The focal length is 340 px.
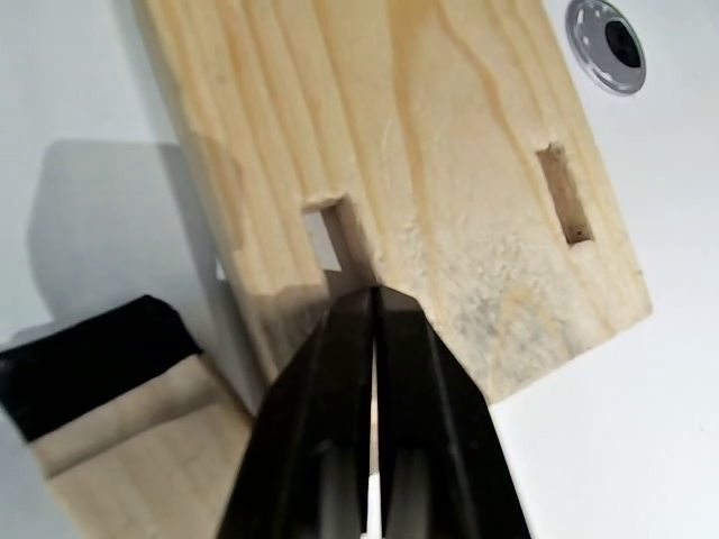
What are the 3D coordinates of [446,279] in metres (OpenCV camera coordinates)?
(0.025, -0.002, 0.105)

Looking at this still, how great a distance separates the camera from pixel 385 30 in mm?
107

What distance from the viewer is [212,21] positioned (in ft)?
0.29

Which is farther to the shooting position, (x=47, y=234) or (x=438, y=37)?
(x=438, y=37)

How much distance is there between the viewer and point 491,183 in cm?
11.4

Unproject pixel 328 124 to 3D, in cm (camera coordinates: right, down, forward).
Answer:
(-1.1, -4.6, 9.7)

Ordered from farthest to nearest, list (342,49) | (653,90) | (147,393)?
1. (653,90)
2. (342,49)
3. (147,393)

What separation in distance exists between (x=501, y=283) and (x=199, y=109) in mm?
100

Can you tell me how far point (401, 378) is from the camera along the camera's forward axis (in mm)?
64

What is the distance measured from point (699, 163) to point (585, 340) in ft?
0.61

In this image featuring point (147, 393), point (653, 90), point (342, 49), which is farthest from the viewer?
point (653, 90)

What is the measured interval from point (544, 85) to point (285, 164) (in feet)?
0.34

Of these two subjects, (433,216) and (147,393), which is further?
(433,216)

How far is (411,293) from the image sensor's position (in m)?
0.10

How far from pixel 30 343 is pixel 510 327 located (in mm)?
137

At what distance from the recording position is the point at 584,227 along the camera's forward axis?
0.13 meters

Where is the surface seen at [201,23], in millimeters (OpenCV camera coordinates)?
(-43, -67, 88)

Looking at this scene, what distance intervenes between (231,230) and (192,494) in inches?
2.41

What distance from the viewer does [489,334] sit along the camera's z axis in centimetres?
10.9

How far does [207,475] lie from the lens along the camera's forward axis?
7.7 cm

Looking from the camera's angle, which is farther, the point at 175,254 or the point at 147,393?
the point at 175,254

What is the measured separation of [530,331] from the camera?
0.11 meters

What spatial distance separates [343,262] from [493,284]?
4.9cm
